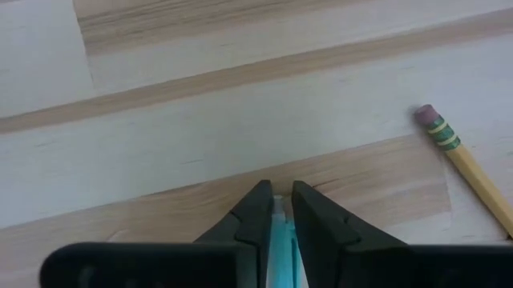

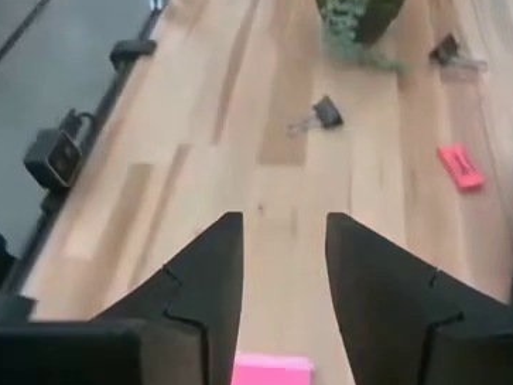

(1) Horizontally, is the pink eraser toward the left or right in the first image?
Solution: Right
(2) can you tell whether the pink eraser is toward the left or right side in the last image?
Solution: Right
